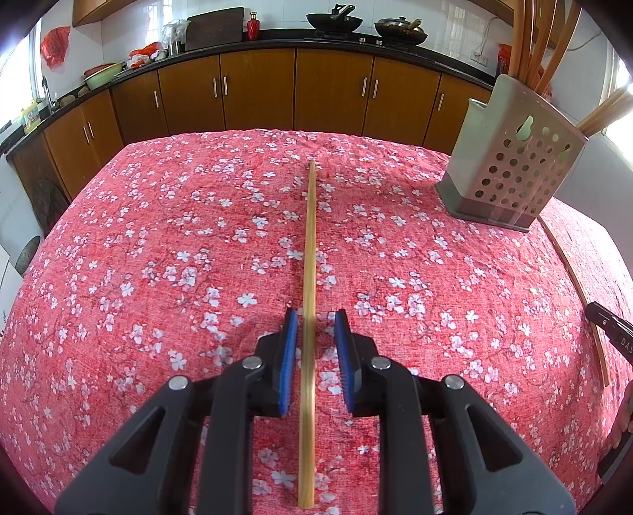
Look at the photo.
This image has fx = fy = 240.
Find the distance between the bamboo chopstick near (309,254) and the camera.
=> 161 mm
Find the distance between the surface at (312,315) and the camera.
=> 133 mm
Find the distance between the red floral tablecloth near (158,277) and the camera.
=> 142 mm
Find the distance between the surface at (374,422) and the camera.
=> 99 mm
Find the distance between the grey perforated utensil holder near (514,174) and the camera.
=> 158 mm
